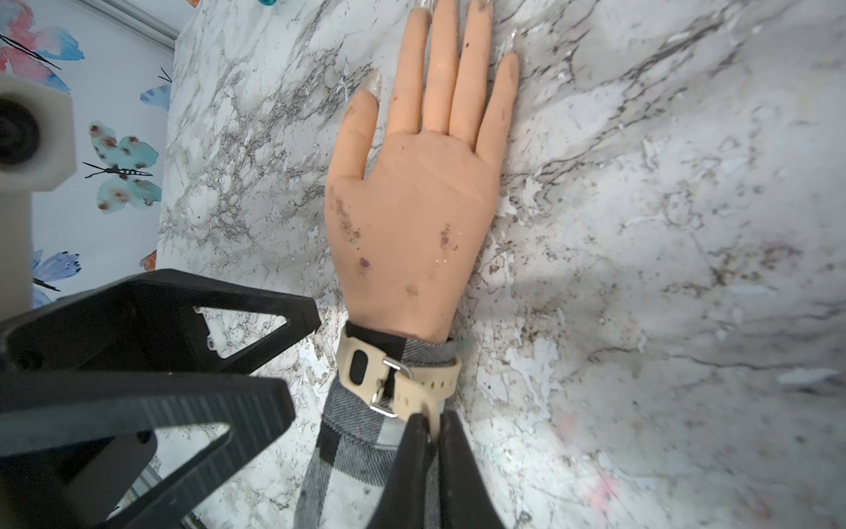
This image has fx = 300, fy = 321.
### If you index the photo as a matrix with rows counted from the top, does the sleeve at [350, 463] sit in a later row than the metal buckle at [389, 360]?
Yes.

### If the photo were a map with north at the top, would the metal buckle at [389, 360] be north of the sleeve at [350, 463]?
Yes.

